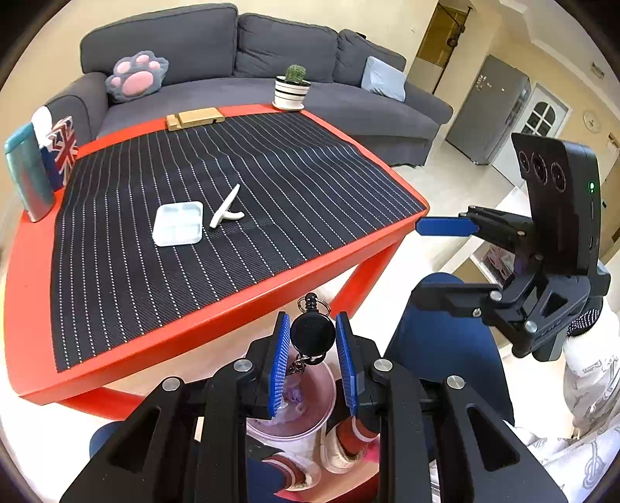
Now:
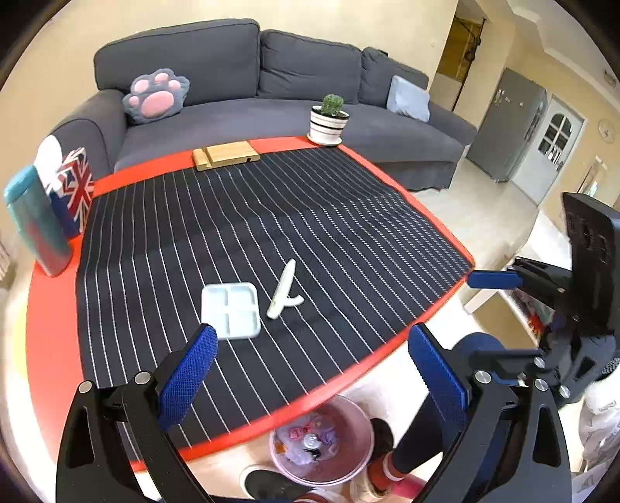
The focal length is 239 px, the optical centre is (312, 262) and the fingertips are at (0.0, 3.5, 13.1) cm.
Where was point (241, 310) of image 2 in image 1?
[189, 224]
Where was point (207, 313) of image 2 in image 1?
[159, 225]
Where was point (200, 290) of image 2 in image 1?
[156, 209]
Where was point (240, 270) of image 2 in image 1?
[193, 195]
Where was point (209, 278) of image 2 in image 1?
[166, 201]
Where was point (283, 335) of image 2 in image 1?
[222, 243]
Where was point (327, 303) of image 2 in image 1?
[267, 221]
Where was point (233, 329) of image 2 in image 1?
[178, 237]
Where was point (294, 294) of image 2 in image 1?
[235, 210]
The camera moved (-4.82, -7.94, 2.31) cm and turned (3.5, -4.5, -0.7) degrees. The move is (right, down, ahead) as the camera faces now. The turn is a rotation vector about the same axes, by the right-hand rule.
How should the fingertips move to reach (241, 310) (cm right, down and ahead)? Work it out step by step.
Match in image 1: (189, 224)
Lens distortion: too large to triangulate
Depth by eye: about 22.6 cm
Right of the camera: about -7.0 cm
Down from the camera: about 4.8 cm
From the fingertips = (right, down, depth) - fingertips = (-7.0, 4.8, 22.6) - (0.0, 3.5, 13.1) = (-7.0, 1.3, 9.5) cm
Would the fingertips close on that exact spot? no
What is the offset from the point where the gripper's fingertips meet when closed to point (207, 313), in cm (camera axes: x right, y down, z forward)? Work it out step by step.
Match in image 1: (159, 225)
Lens distortion: too large to triangulate
Depth by eye: about 21.6 cm
Right of the camera: about -10.3 cm
Down from the camera: about 5.1 cm
From the fingertips = (right, down, depth) - fingertips = (-10.3, 5.1, 21.6) - (0.0, 3.5, 13.1) = (-10.3, 1.6, 8.5) cm
Would the fingertips close on that exact spot? no
